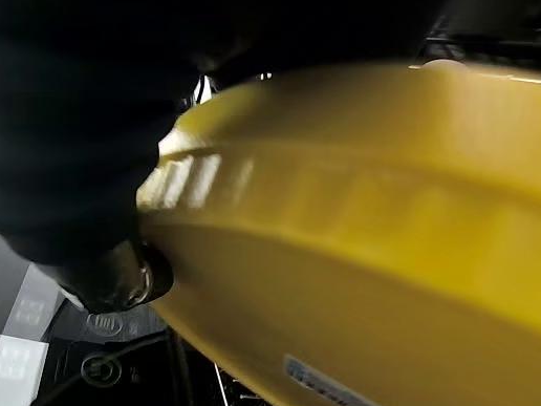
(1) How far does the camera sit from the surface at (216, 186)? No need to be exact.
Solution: The surface at (216, 186) sits about 81 mm away.
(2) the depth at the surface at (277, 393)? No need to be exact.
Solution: 148 mm from the camera.
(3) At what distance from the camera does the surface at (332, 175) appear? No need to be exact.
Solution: Roughly 71 mm.
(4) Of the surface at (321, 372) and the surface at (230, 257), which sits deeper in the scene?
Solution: Probably the surface at (321, 372).
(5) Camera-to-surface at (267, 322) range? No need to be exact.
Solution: It's roughly 111 mm from the lens.
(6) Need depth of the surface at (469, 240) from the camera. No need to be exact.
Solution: That's 61 mm.
